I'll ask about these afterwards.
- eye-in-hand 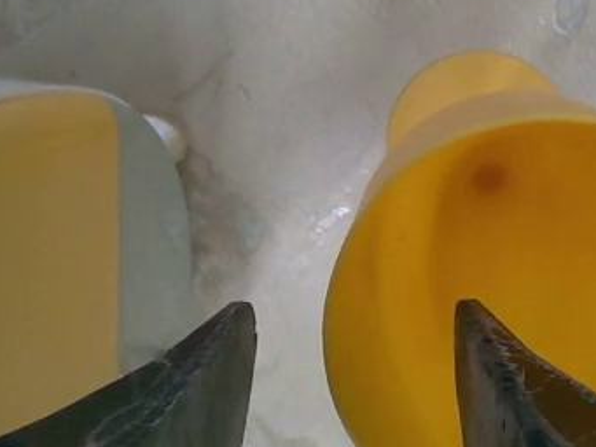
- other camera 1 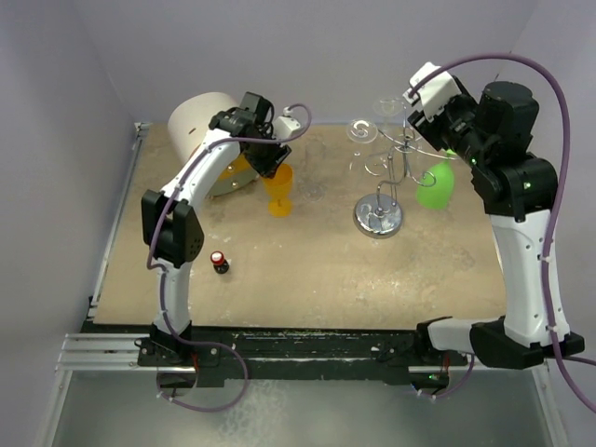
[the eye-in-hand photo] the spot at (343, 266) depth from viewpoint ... 12.4 centimeters.
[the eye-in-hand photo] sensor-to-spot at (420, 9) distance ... 26.1 centimeters.
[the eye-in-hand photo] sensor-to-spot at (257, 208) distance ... 30.1 centimeters.
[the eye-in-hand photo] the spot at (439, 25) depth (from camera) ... 26.1 centimeters.
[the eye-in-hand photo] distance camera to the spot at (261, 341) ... 32.2 centimeters.
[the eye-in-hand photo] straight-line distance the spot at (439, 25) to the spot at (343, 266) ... 16.9 centimeters.
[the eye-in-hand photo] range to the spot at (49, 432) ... 8.6 centimeters.
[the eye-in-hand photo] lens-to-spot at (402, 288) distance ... 17.7 centimeters.
